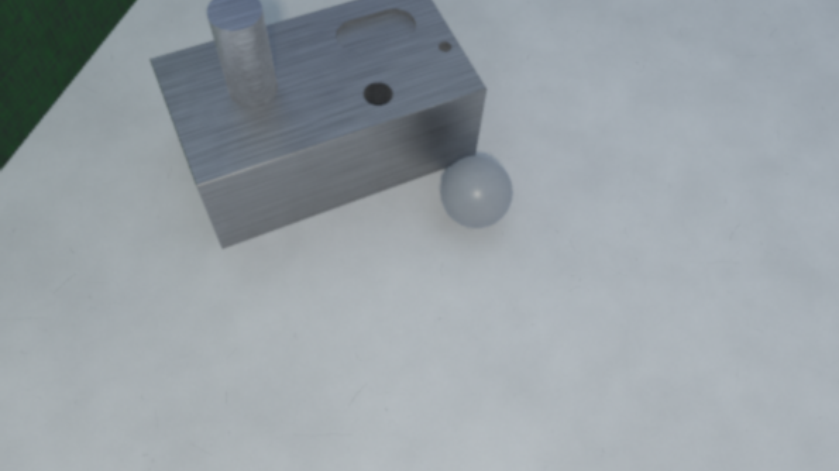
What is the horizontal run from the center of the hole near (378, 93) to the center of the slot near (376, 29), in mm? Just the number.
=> 47
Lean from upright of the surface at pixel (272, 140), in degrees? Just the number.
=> 90
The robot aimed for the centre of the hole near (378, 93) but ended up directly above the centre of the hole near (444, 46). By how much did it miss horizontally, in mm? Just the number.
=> 52
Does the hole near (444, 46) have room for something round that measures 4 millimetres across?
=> yes
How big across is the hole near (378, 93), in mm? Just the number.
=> 16
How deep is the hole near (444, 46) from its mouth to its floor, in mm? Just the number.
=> 4
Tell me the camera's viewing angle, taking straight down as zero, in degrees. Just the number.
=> 28
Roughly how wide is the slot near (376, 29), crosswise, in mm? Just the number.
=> 25
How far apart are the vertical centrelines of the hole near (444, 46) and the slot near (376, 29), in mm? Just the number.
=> 41
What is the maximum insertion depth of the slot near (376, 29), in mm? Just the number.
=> 4
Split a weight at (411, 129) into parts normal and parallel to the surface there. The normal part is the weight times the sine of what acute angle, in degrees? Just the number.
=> 0
